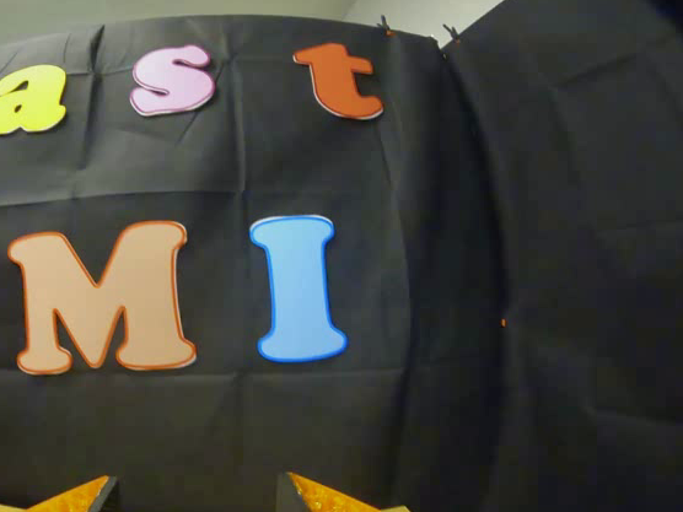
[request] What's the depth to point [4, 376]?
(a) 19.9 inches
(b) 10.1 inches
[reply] a
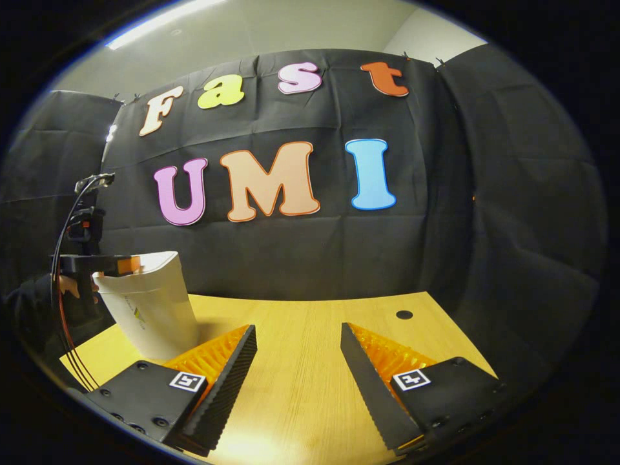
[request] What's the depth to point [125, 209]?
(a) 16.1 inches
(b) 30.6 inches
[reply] b
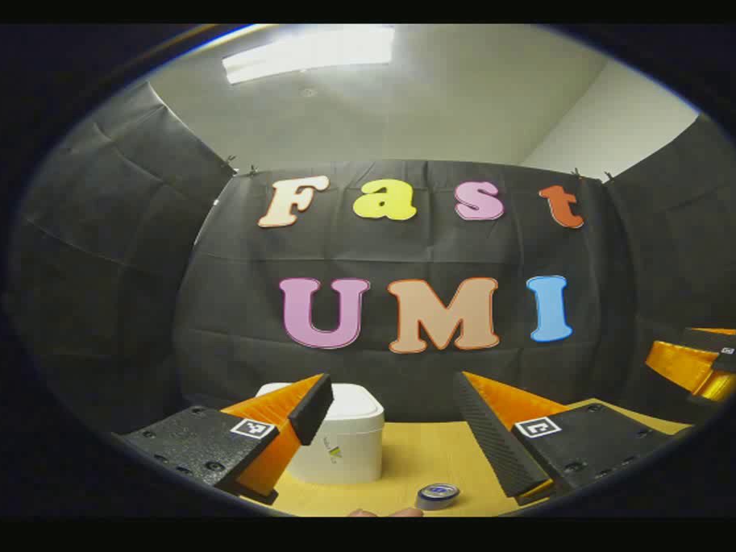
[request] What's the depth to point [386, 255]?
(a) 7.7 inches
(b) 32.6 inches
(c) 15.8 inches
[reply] b
